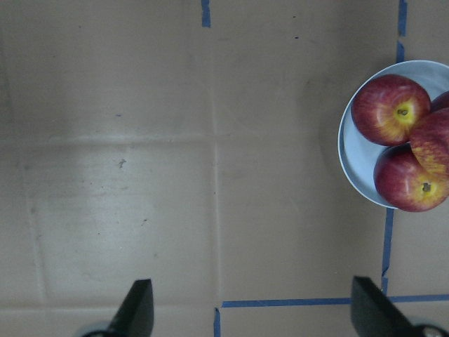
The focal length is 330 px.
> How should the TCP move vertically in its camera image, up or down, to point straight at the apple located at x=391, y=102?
Up.
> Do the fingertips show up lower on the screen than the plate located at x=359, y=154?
Yes.
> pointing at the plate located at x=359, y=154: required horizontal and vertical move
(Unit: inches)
Right: 6.1 in, up: 2.0 in.
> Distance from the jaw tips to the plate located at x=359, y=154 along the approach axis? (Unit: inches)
10.2 in.
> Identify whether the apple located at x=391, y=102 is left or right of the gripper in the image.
Right.
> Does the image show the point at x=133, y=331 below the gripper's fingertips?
Yes.
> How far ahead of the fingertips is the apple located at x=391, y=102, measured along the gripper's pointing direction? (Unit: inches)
7.5 in.
